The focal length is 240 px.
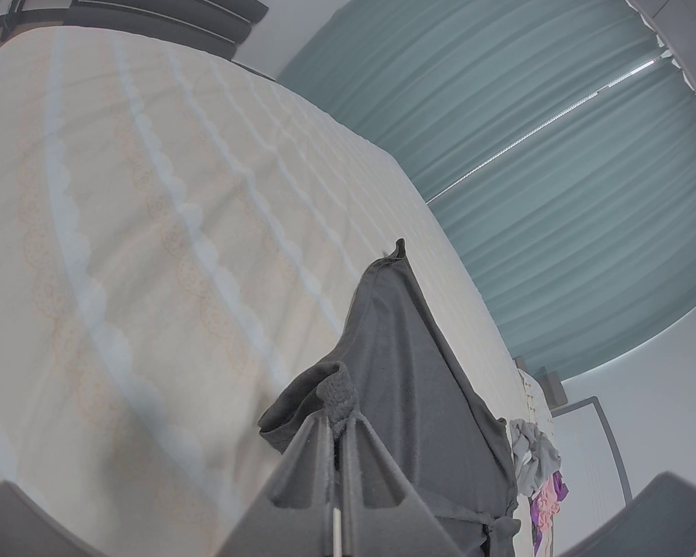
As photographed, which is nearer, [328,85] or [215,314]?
[215,314]

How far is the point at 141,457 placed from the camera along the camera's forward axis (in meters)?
0.065

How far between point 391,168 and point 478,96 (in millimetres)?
937

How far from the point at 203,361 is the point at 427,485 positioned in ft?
0.765

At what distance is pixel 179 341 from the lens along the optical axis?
10.5 centimetres

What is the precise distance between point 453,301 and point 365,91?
1.635m

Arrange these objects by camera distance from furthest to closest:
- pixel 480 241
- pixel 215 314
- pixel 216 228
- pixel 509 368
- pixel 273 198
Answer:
pixel 480 241
pixel 509 368
pixel 273 198
pixel 216 228
pixel 215 314

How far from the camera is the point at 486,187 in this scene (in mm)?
1334

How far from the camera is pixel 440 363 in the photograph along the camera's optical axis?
333 mm

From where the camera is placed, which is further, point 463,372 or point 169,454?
point 463,372

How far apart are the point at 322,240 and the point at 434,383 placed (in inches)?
9.15

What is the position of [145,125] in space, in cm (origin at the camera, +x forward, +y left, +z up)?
(13.9, 16.6, 13.1)

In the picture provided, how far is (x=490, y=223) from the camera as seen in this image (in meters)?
1.383

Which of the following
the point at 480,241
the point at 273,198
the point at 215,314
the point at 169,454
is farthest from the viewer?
the point at 480,241

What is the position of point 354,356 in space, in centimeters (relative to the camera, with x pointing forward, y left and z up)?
(19.7, -0.6, -6.6)

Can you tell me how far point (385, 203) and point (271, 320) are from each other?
45.3cm

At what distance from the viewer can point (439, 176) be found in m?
1.440

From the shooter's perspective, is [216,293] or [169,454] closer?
[169,454]

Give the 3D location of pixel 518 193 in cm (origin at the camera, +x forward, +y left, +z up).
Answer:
(125.6, -104.9, 53.7)

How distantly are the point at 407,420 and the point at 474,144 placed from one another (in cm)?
162.5

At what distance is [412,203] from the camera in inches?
34.63

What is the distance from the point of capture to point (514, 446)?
48.4 cm

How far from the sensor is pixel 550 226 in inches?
47.87
